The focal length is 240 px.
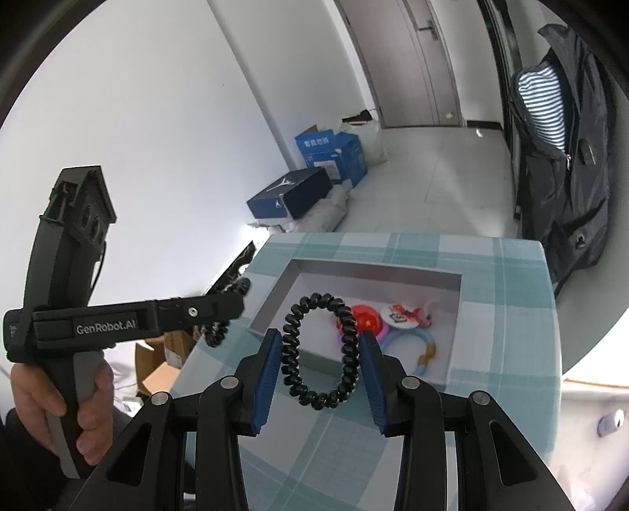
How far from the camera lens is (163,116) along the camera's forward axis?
0.658 m

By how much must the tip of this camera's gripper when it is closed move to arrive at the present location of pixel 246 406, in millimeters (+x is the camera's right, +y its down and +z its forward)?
(-26, 8, -61)

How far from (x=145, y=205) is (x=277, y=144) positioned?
79.4 cm

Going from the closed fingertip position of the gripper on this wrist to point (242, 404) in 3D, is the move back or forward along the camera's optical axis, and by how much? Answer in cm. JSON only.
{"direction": "back", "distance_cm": 5.9}

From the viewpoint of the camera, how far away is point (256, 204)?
106.8 centimetres

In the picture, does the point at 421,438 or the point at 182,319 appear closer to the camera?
the point at 421,438

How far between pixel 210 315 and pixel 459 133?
2202mm

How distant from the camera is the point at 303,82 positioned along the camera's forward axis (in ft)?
4.053

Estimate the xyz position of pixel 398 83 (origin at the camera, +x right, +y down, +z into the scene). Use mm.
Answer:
(715, -1747, 1655)

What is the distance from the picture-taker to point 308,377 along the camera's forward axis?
230 millimetres

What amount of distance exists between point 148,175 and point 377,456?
40.48 inches

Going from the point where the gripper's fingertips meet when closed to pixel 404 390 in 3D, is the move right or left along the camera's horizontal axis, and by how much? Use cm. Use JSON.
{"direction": "right", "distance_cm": 2.7}

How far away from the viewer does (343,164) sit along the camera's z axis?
1244 mm

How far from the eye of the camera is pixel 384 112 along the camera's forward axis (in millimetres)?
1970

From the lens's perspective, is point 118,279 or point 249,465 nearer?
point 249,465

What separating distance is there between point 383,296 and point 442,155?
155.3 cm

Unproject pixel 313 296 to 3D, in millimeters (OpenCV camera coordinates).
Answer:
(-4, 12, 126)

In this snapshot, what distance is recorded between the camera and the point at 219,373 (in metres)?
0.266

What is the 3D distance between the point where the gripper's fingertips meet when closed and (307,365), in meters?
0.116

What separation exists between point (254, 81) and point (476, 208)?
128.8 cm

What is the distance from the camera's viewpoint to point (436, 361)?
0.190 metres

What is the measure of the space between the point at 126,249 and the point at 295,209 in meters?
0.715

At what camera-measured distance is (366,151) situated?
138.6 centimetres

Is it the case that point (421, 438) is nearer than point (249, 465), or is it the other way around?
point (421, 438)

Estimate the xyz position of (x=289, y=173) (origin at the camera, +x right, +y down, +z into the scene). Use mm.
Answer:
(-177, -538, 1238)

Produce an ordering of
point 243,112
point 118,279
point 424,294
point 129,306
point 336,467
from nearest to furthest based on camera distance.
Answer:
point 129,306, point 336,467, point 424,294, point 118,279, point 243,112

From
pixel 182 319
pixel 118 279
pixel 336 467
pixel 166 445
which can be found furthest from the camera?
pixel 118 279
